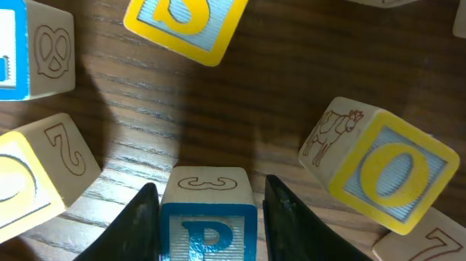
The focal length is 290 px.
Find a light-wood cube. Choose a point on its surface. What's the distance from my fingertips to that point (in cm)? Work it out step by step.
Where the fingertips would meet: at (202, 205), depth: about 9.5 cm
Light-wood cube: at (21, 177), depth: about 8.8 cm
Ahead = object depth - fingertip depth = 8.8 - 9.5 = -0.7 cm
Right of the fingertips: about -5.5 cm
Down from the fingertips: about -1.1 cm
Total distance = sqrt(ahead^2 + right^2 + down^2) = sqrt((-0.7)^2 + (-5.5)^2 + (-1.1)^2) = 5.7 cm
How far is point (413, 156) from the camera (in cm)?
8.4
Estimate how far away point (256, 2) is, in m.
0.109
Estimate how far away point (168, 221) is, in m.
0.085
